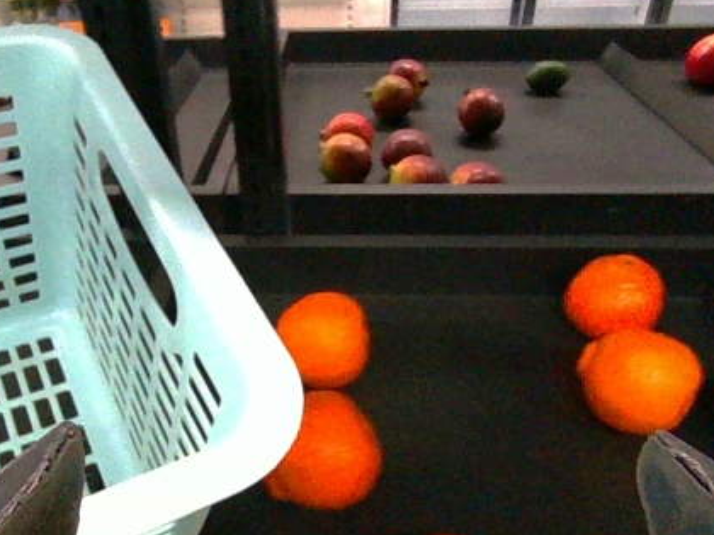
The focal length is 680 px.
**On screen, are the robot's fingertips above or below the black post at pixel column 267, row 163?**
below

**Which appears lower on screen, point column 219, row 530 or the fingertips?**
point column 219, row 530

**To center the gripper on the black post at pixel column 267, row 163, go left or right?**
left

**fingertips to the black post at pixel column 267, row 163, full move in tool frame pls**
left 3.8 cm, down 9.9 cm and forward 42.2 cm

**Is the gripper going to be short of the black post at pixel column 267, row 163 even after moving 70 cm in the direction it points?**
no

